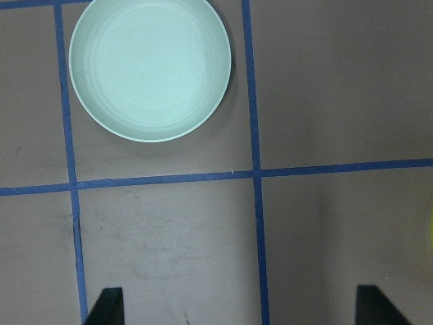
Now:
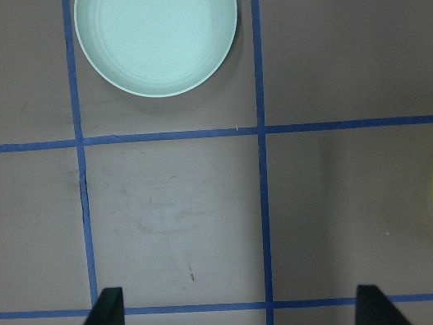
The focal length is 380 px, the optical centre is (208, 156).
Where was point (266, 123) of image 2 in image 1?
[262, 167]
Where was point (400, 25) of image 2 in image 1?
[394, 69]
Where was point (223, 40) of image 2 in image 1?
[217, 85]
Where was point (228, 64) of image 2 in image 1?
[222, 108]
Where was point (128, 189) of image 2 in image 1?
[122, 234]
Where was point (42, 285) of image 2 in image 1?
out of view
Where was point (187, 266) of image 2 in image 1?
[182, 312]
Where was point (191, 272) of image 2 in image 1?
[186, 319]
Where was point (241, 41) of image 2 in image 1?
[236, 85]
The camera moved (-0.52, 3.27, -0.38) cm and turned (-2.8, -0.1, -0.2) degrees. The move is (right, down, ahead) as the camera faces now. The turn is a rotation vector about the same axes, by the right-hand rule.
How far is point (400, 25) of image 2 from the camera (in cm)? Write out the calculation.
Match in image 1: (394, 69)
Lens distortion: small
Without the rotation = (394, 69) rotated by (2.8, 0.1, 0.2) degrees = (397, 50)
Shift in y = 50 − 25 = 25 px
Pixels from centre = 50 − 156 = -106 px
Depth = (focal length × move down − pixels from centre × move ahead) / shift = (380 × 3.27 − (-106) × (-0.38)) / 25 = (1242.6 − 40.28) / 25 = 1202.32 / 25 = 48.1 cm
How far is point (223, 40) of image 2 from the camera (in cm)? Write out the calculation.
Match in image 1: (217, 85)
Lens distortion: small
Without the rotation = (217, 85) rotated by (2.8, 0.1, 0.2) degrees = (218, 66)
Shift in y = 66 − 40 = 26 px
Pixels from centre = 66 − 156 = -90 px
Depth = (focal length × move down − pixels from centre × move ahead) / shift = (380 × 3.27 − (-90) × (-0.38)) / 26 = (1242.6 − 34.2) / 26 = 1208.4 / 26 = 46.5 cm
